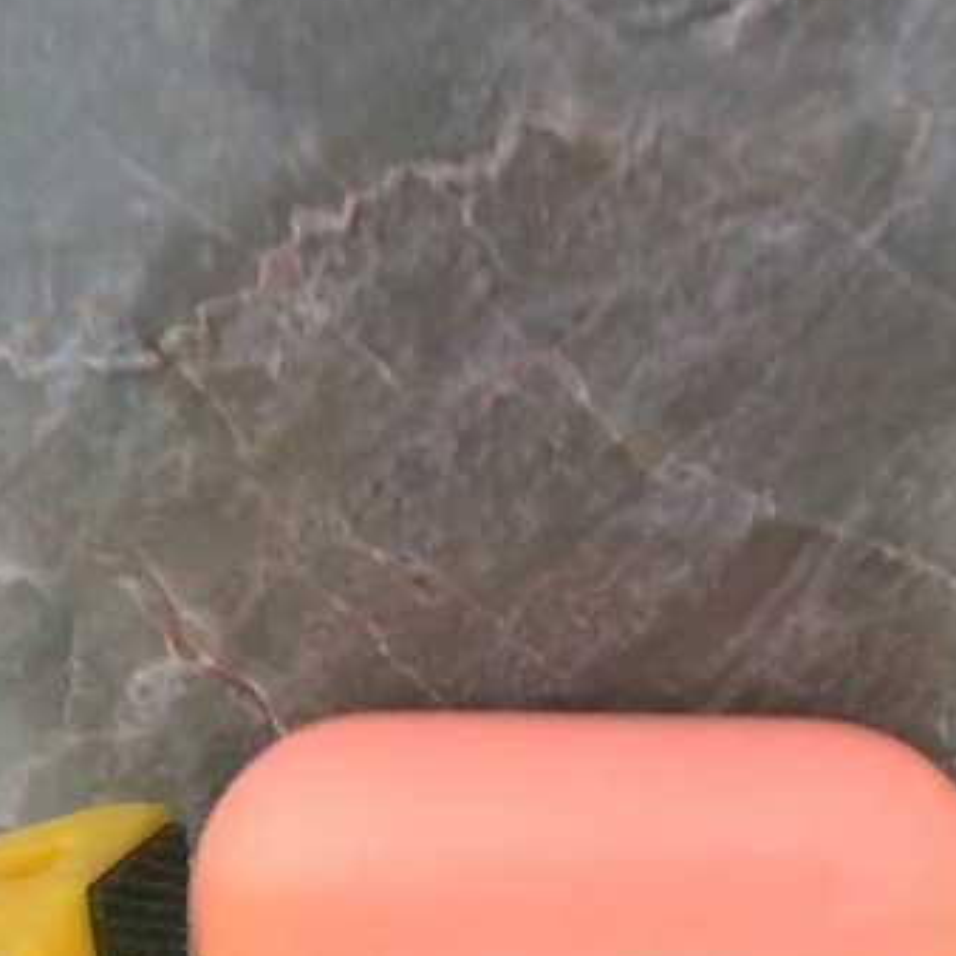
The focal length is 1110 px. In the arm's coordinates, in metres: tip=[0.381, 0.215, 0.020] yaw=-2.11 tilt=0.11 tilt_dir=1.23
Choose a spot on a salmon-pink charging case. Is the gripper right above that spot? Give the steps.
Salmon-pink charging case: at (473, 920)
Going straight down, the gripper lands at: (587, 859)
Offset right in the picture ≈ -0.006 m
Offset up in the picture ≈ 0.012 m (as if seen from straight overhead; perspective puts the point's pixel below the landing spot)
Picture right, in the arm's axes = (cos(yaw), sin(yaw)) = (cos(-2.11), sin(-2.11)) = (-0.513, -0.858)
Picture up, in the arm's axes = (-sin(yaw), cos(yaw)) = (0.858, -0.513)
Move = offset right × picture right + offset up × picture up = -0.006 × (-0.513, -0.858) + 0.012 × (0.858, -0.513) = (0.013, -0.001) m
Target = tip + move = (0.381, 0.215) + (0.013, -0.001) = (0.394, 0.214) m
Distance to move = √(0.013² + (-0.001)²) = 0.013 m
Lined up (within 0.02 m)? 0.013 < 0.02, so yes
